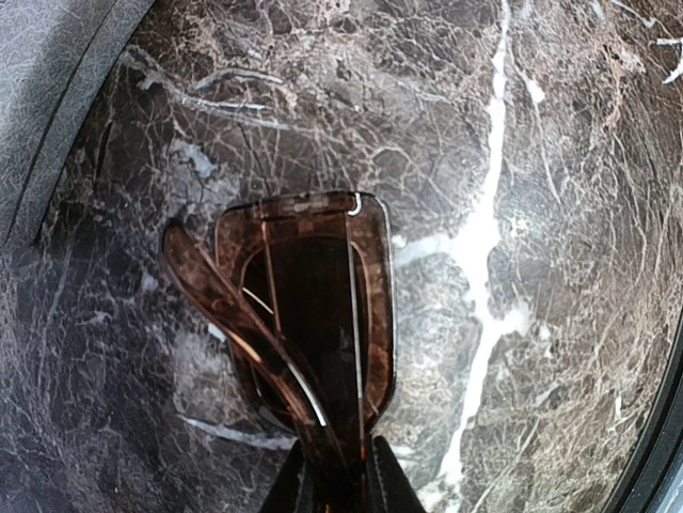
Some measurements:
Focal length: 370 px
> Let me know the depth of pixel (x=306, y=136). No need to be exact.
10 centimeters
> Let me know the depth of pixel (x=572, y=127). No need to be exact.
10 centimeters
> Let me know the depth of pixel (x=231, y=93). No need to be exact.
9 centimeters
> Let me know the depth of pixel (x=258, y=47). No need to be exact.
9 centimeters
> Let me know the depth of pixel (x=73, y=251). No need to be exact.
9 centimeters
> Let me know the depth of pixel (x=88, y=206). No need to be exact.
9 centimeters
